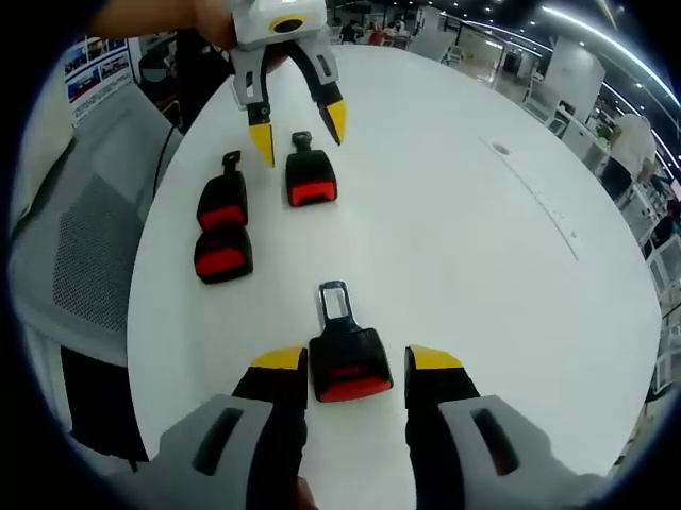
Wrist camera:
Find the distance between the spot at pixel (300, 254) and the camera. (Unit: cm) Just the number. 19.8
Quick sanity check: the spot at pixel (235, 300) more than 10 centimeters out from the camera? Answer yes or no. yes
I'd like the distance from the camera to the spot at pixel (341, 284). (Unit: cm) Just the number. 17.6
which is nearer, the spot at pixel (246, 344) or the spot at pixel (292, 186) spot at pixel (246, 344)
